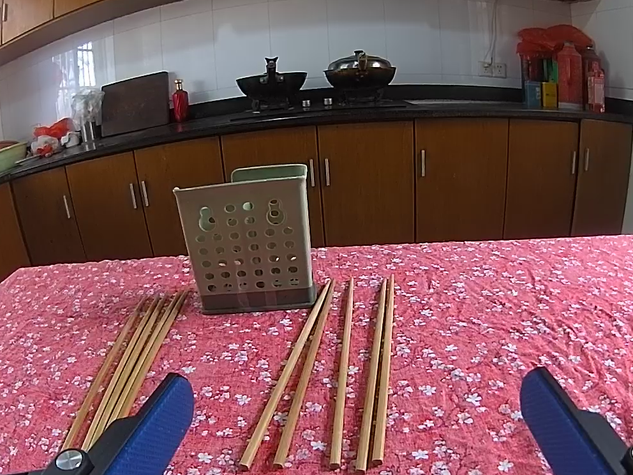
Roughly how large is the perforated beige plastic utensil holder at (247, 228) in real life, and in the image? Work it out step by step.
Physical span ~ 15.6 cm
Edge pixels: (239, 169), (250, 310)
Span in the image = sqrt((250 - 239)**2 + (310 - 169)**2) = 141 px
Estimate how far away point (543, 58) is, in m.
1.776
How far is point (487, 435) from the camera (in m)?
0.251
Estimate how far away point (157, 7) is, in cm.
161.0
